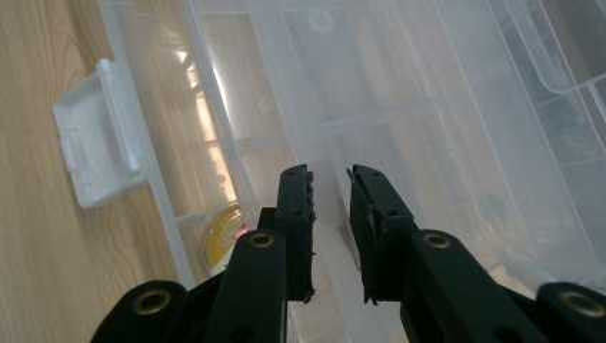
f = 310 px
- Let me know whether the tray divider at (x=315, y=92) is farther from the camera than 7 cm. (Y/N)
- Y
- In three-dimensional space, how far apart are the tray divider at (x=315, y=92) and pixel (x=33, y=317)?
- 22.5 cm
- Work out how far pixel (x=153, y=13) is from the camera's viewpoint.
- 27.5 cm
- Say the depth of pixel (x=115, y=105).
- 15.5 cm
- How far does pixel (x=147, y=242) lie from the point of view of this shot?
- 23.1 cm
